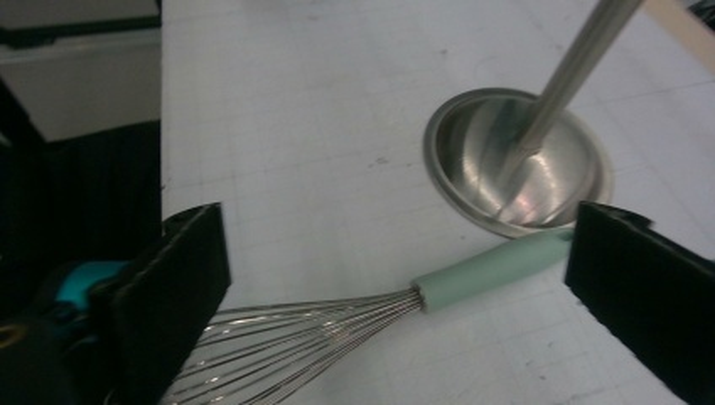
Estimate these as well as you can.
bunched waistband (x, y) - not found
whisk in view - YES
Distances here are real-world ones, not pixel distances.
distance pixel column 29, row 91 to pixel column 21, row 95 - 0.9 inches
